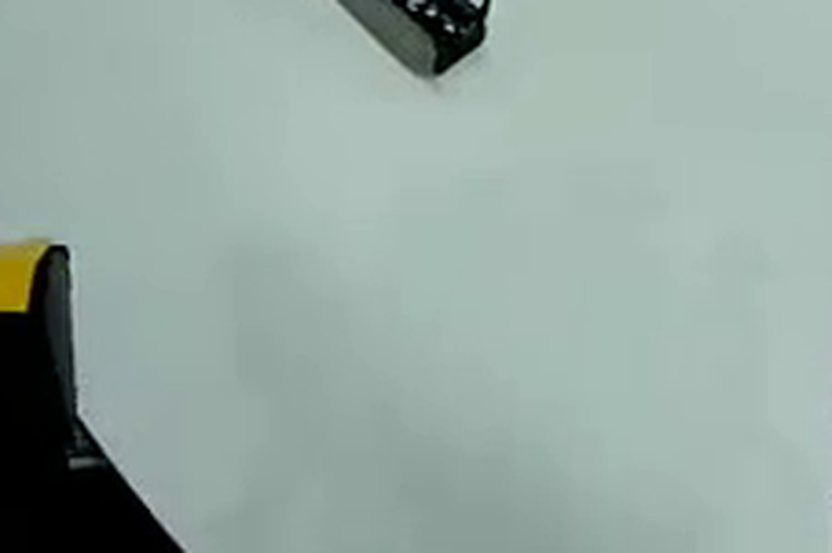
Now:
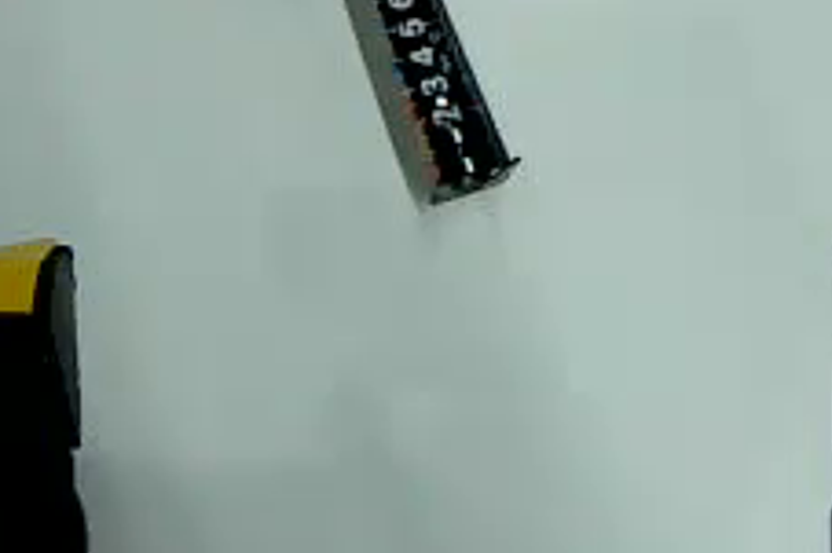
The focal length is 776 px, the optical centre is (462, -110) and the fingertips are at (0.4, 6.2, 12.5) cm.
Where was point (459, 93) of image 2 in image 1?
out of view
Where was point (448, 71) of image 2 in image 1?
out of view
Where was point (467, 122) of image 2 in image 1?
[433, 1]
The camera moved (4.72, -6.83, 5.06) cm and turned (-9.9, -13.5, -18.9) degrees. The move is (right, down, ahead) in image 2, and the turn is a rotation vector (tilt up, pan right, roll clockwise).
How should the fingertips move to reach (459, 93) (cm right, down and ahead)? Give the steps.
In image 1: out of view, so can't triangulate
Depth: about 22.2 cm
Right of the camera: about -0.1 cm
Down from the camera: about 6.0 cm
Offset = (right, down, depth) - fingertips = (-0.1, 6.0, 22.2) - (0.4, 6.2, 12.5) = (-0.5, -0.2, 9.7) cm
If I closed now, would that point be between the fingertips? no
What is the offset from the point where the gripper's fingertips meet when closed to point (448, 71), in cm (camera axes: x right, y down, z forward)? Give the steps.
In image 1: out of view, so can't triangulate
Depth: about 22.6 cm
Right of the camera = (x - centre x) * depth / focal length = (448 - 462) * 22.6 / 776 = -0.4 cm
Down from the camera = (y - centre y) * depth / focal length = (71 - (-110)) * 22.6 / 776 = 5.3 cm
Offset = (right, down, depth) - fingertips = (-0.4, 5.3, 22.6) - (0.4, 6.2, 12.5) = (-0.8, -0.9, 10.1) cm
If I closed now, would that point be between the fingertips? no
